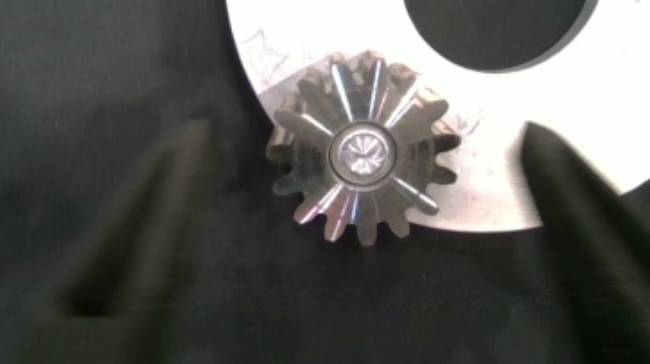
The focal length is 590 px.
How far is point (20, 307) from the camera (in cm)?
17.7
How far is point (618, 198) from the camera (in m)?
0.10
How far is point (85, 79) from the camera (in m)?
0.16
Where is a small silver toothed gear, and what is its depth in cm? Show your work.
Pixel: (356, 142)
Edge pixels: (324, 214), (413, 72)
Size in pixels = √((413 − 324)² + (214 − 72)²) = 168 px
True size ≈ 3.5 cm
Distance = focal length × true size / size in pixels = 590 × 3.5 / 168 = 12.3 cm
